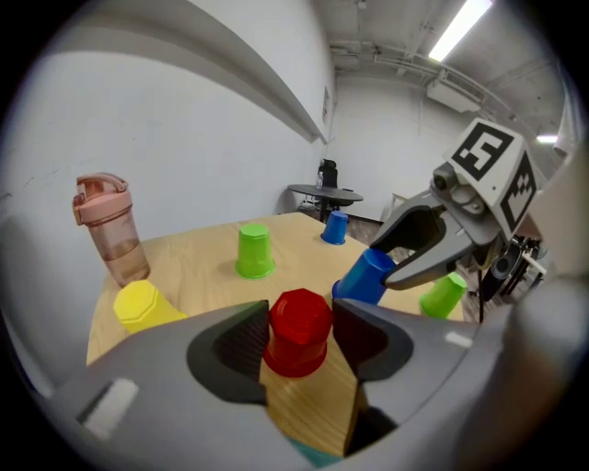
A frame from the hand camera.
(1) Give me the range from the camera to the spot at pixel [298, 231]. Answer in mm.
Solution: approximately 403 mm
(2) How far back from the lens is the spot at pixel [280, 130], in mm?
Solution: approximately 1035 mm
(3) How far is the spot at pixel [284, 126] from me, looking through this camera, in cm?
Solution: approximately 107.9 cm
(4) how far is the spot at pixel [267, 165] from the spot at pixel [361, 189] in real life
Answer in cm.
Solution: approximately 221.9 cm
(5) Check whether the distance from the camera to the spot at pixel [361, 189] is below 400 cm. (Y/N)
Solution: Y
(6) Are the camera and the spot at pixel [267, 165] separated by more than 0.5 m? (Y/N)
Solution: Y
